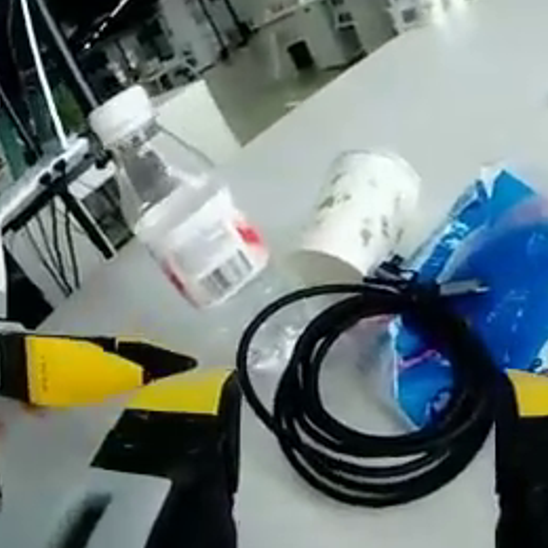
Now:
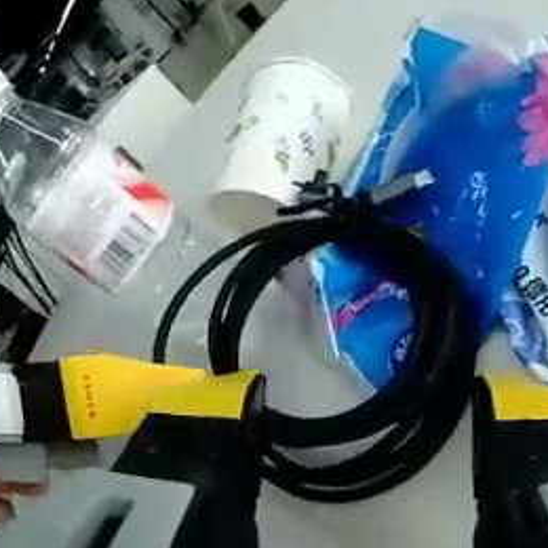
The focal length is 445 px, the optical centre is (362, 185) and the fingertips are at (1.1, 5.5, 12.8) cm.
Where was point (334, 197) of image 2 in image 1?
[409, 280]
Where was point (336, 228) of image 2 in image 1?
[407, 305]
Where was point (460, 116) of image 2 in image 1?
[516, 241]
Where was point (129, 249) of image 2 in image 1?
[228, 279]
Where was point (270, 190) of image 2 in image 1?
[352, 259]
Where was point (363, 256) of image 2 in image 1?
[421, 329]
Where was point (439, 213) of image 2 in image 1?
[486, 310]
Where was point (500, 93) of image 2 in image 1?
out of view
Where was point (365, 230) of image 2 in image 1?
[430, 313]
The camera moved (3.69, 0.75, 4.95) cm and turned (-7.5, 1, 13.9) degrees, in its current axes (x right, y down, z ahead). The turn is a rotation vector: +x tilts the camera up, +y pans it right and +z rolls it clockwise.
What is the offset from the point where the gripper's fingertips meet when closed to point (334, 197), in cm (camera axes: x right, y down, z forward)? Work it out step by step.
In image 1: (409, 280)
Lens distortion: small
Corrected for the turn = (409, 280) rotated by (7.5, -1, -13.9) degrees = (415, 208)
Parallax in x = 415 - 334 = 81 px
Pixels from centre = 415 - 362 = 53 px
Depth = (focal length * move right - pixels from centre * move ahead) / parallax = (445 * 3.69 - 53 * 4.95) / 81 = (1642.05 - 262.35) / 81 = 1379.7 / 81 = 17.0 cm
Right of the camera = (x - centre x) * depth / focal length = (334 - 362) * 17.0 / 445 = -1.1 cm
Down from the camera = (y - centre y) * depth / focal length = (197 - 185) * 17.0 / 445 = 0.5 cm
Offset = (right, down, depth) - fingertips = (-1.1, 0.5, 17.0) - (1.1, 5.5, 12.8) = (-2.2, -5.0, 4.2) cm
Would closing now pinch that exact spot? no
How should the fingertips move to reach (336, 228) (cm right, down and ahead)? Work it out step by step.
In image 1: (407, 305)
Lens distortion: small
Corrected for the turn = (407, 305) rotated by (7.5, -1, -13.9) degrees = (418, 232)
Parallax in x = 418 - 336 = 82 px
Pixels from centre = 418 - 362 = 56 px
Depth = (focal length * move right - pixels from centre * move ahead) / parallax = (445 * 3.69 - 56 * 4.95) / 82 = (1642.05 - 277.2) / 82 = 1364.85 / 82 = 16.6 cm
Right of the camera = (x - centre x) * depth / focal length = (336 - 362) * 16.6 / 445 = -1.0 cm
Down from the camera = (y - centre y) * depth / focal length = (228 - 185) * 16.6 / 445 = 1.6 cm
Offset = (right, down, depth) - fingertips = (-1.0, 1.6, 16.6) - (1.1, 5.5, 12.8) = (-2.1, -3.9, 3.8) cm
Would closing now pinch that exact spot? no
